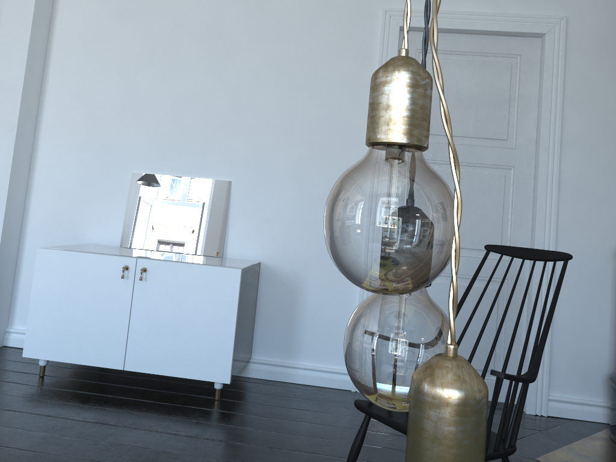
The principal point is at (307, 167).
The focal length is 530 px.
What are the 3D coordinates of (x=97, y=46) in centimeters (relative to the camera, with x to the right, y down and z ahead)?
(-148, -86, 373)

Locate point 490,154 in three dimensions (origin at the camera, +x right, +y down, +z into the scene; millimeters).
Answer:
(1180, -88, 3422)

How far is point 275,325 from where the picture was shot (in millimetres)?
3406

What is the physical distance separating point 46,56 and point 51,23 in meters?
0.24

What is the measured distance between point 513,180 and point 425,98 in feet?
11.0

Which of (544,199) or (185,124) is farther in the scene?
(185,124)

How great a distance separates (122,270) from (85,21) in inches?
74.4

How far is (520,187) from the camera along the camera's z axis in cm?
338

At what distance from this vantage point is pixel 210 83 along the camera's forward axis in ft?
11.9

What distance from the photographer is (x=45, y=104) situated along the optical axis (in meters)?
3.73

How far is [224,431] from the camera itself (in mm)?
2519

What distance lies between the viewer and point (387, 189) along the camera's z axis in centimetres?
27

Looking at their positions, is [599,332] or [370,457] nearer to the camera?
[370,457]

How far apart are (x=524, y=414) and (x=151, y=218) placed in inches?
103

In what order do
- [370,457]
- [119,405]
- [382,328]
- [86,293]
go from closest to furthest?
1. [382,328]
2. [370,457]
3. [119,405]
4. [86,293]

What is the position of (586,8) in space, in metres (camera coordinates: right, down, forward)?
(1.79, -1.02, 3.40)

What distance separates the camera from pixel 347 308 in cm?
337

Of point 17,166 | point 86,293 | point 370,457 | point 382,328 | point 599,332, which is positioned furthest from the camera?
point 17,166

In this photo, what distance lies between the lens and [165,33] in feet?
12.1

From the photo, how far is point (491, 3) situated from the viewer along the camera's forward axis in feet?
11.4

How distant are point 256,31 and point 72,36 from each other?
1.33 meters

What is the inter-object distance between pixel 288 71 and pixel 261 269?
133 centimetres

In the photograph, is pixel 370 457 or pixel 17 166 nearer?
pixel 370 457
